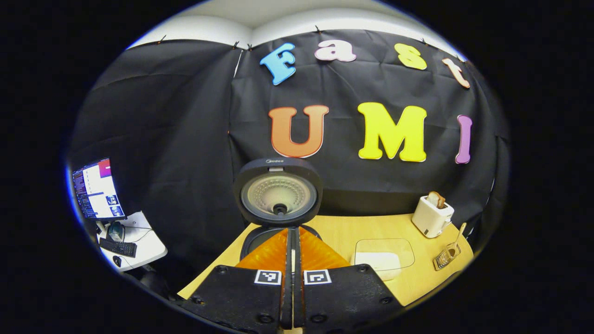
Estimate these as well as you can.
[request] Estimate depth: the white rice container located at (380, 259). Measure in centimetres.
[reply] That's 33.5 centimetres.
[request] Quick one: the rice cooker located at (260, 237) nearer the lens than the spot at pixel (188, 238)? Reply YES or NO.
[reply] YES.
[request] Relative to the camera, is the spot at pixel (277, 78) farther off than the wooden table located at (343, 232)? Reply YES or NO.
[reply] YES.
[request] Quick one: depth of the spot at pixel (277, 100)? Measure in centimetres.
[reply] Depth: 71.7 centimetres.
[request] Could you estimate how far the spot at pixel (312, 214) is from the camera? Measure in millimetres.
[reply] I'd say 388 millimetres.
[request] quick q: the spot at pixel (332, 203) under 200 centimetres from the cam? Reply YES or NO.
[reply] YES.
